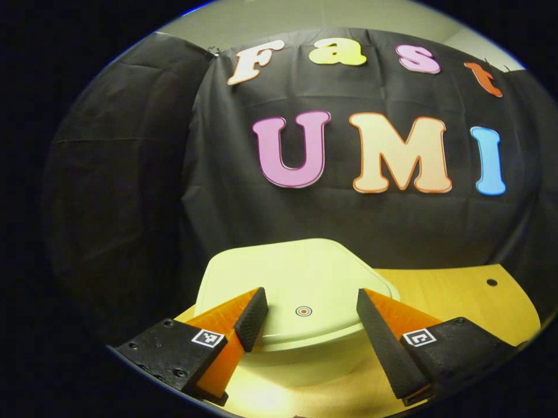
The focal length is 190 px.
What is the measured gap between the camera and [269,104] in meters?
0.609

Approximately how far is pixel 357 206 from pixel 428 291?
404 millimetres

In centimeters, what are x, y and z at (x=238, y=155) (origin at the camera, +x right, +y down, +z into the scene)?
(-17.3, -24.3, 72.0)

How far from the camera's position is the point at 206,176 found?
0.770m

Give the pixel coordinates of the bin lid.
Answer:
(296, 287)

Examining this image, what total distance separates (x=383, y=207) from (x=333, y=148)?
280 millimetres

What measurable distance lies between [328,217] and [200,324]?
1.965 feet

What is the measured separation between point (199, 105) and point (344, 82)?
65.5 centimetres

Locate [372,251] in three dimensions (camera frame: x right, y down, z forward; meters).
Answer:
(0.338, 0.177, 0.600)

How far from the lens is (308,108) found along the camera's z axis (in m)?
0.553

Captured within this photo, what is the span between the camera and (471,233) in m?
0.392

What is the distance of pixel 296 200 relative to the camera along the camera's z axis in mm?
675

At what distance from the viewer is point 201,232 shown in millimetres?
800

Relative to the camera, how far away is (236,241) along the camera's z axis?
0.830 meters

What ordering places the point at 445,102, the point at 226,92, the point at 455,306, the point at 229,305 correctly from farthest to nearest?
1. the point at 226,92
2. the point at 445,102
3. the point at 455,306
4. the point at 229,305

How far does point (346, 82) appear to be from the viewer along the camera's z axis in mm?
482

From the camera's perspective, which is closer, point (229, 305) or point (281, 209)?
point (229, 305)

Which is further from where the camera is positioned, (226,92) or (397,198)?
(226,92)
